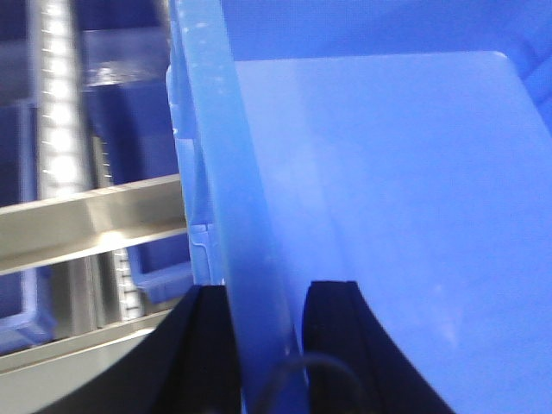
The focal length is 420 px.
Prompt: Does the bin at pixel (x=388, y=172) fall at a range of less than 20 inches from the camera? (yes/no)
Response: Yes

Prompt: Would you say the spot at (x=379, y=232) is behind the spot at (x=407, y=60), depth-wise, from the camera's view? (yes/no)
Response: No

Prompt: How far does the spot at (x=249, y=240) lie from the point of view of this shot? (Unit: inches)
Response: 4.3

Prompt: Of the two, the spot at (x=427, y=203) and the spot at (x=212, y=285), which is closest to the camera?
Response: spot at (x=212, y=285)

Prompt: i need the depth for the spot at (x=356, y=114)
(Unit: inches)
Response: 12.9

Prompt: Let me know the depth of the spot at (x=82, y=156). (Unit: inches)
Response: 16.1

